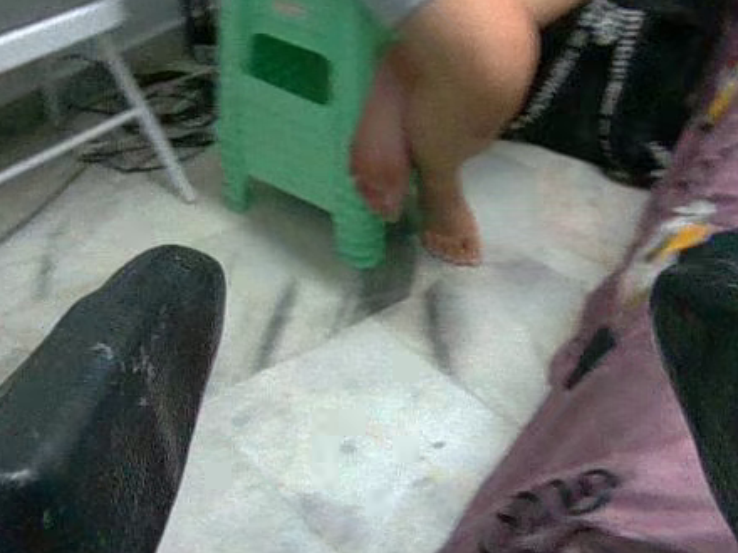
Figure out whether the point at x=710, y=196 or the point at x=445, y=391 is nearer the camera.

Comparing how far the point at x=445, y=391 and the point at x=710, y=196 are from the camera, the nearer is the point at x=710, y=196.

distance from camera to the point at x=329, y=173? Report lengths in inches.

Looking through the camera, the point at x=329, y=173 is about 41.0 inches away.

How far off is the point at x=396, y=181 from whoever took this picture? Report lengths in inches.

The point at x=396, y=181 appears at a camera distance of 37.2 inches.

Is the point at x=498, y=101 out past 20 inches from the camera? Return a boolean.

true

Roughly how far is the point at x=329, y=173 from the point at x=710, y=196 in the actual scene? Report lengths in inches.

distance from the point at x=329, y=173 to the point at x=710, y=196 is roughly 21.6 inches

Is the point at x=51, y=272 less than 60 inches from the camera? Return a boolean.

true

